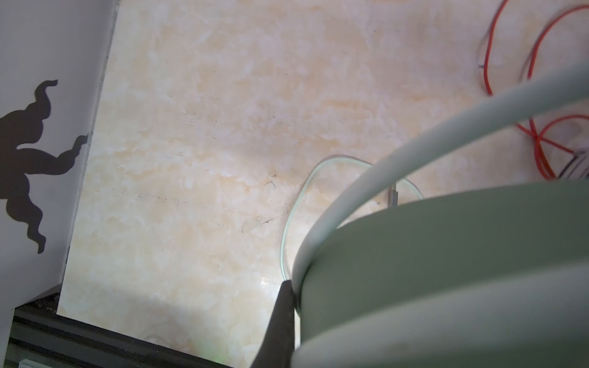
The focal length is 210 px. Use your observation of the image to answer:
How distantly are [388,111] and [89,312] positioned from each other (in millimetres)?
495

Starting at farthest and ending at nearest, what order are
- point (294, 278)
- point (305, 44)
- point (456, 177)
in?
point (305, 44) → point (456, 177) → point (294, 278)

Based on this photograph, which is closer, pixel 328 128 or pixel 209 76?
pixel 328 128

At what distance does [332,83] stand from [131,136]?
303 millimetres

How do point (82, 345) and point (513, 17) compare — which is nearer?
point (513, 17)

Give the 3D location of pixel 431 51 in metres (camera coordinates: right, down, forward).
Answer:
(0.174, -0.149, 0.267)

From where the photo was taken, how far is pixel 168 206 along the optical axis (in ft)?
0.964

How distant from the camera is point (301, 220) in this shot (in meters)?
0.272

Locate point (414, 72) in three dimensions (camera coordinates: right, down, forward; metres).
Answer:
(0.152, -0.125, 0.268)

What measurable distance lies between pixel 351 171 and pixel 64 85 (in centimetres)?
46.5

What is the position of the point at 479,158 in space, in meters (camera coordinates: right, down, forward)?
(0.223, -0.018, 0.253)

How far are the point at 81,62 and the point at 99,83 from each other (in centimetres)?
3.4

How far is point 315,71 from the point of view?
28.3 centimetres

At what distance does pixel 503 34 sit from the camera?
25.9 cm

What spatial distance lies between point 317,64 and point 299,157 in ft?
0.403

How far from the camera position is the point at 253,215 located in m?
0.279

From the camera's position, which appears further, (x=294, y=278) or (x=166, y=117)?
(x=166, y=117)

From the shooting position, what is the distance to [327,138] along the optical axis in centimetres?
27.5

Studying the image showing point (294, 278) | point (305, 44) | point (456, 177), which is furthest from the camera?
point (305, 44)

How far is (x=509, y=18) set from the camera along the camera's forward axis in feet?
0.850

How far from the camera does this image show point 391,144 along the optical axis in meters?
0.265

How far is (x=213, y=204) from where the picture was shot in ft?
0.941

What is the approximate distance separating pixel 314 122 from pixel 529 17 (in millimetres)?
292
